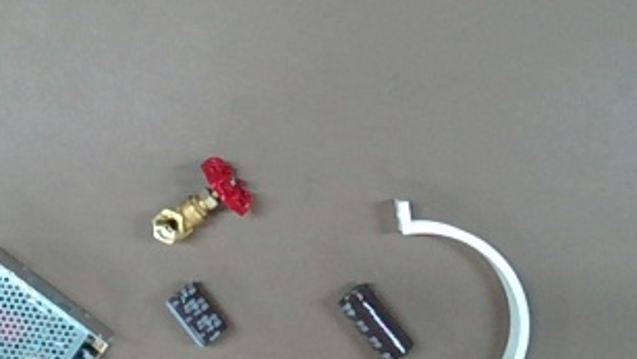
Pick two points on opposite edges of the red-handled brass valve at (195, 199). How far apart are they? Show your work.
Actual size: about 6.9 cm
Endpoints: (157, 215), (239, 181)
Size in pixels = sqrt((239 - 157)^2 + (215 - 181)^2) = 89 px
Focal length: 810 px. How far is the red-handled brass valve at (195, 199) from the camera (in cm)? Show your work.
Distance = focal length * actual size / size in pixels = 810 * 6.9 / 89 = 62.8 cm
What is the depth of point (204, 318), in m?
0.642
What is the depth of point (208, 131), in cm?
64.9
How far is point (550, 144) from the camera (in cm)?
62.8
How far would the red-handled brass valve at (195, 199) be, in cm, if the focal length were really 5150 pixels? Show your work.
Distance = focal length * actual size / size in pixels = 5150 * 6.9 / 89 = 399.3 cm
